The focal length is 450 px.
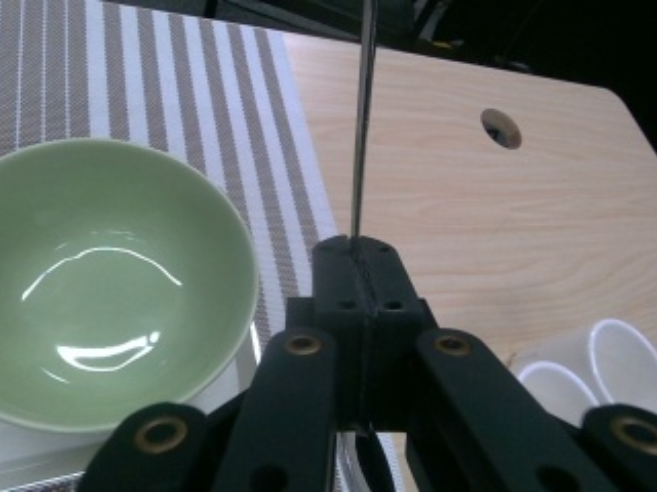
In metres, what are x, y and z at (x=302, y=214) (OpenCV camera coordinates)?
(-0.018, -0.021, 0.300)

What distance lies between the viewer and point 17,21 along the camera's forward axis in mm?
275

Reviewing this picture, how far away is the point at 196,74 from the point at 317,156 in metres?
0.10

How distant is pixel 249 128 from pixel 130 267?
0.14 m

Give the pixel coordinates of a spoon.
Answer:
(362, 124)

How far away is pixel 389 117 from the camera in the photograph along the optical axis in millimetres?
381

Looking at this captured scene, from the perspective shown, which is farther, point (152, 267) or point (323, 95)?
point (323, 95)

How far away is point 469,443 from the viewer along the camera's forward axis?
0.184 feet

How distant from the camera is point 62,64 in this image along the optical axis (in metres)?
0.28

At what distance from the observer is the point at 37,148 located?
0.18m

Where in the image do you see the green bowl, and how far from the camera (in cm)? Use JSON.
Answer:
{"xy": [79, 285], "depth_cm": 21.1}

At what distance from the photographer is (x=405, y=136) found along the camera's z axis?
1.244 feet

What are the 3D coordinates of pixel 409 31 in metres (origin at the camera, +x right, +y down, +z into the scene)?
(0.168, -0.449, 0.936)

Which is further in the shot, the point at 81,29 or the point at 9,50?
the point at 81,29

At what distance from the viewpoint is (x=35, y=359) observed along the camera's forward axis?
0.630 ft

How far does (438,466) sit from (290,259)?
21.7cm

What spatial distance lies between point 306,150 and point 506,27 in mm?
1378

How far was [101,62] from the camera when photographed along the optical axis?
0.943 feet

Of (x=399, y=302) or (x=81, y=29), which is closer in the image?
(x=399, y=302)
